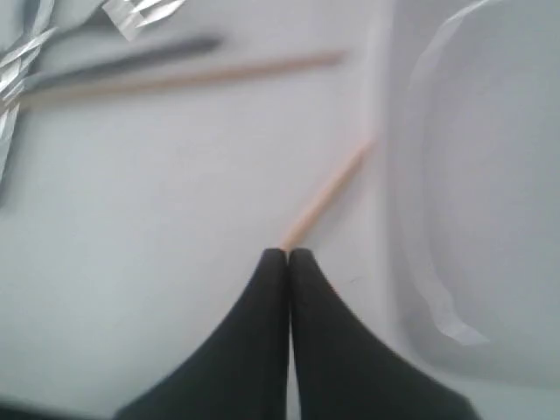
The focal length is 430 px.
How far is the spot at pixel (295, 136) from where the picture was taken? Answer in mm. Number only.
245

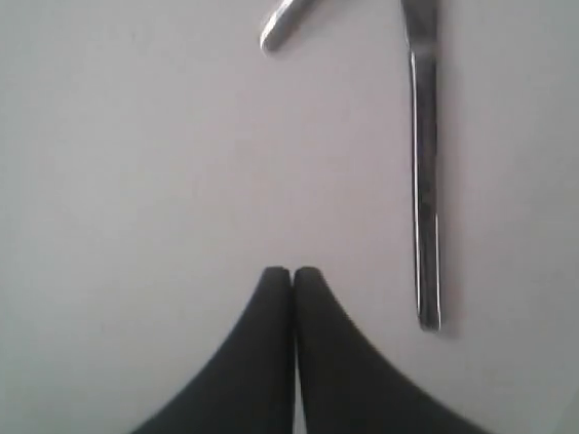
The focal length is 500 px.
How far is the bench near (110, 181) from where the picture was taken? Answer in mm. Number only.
241

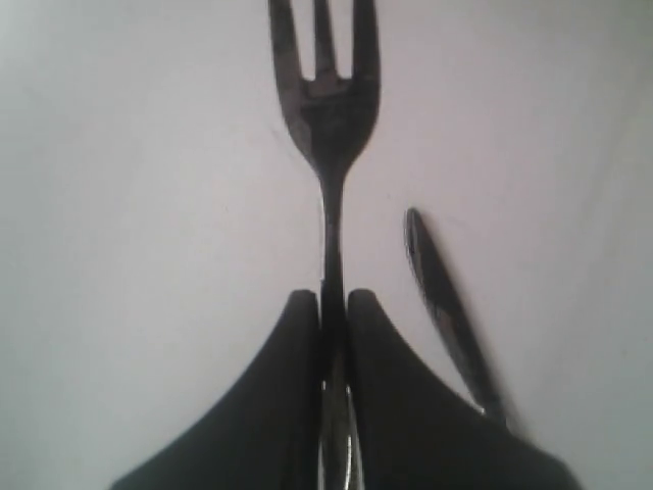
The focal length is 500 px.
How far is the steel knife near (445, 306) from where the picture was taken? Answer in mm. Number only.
252

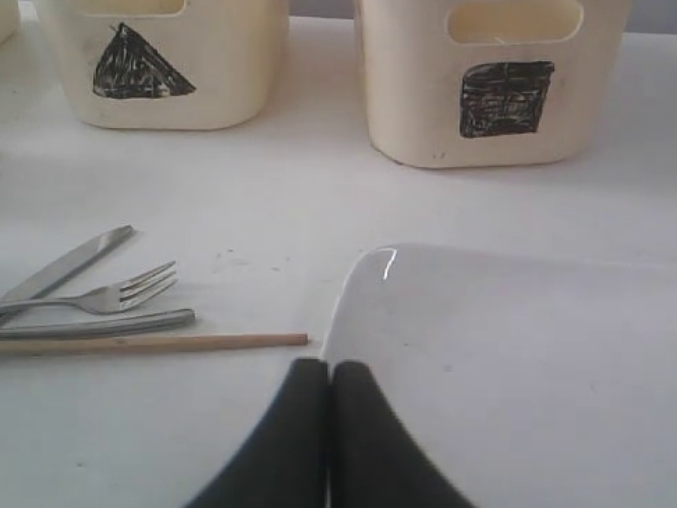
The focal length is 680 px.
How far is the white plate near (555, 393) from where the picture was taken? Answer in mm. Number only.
332

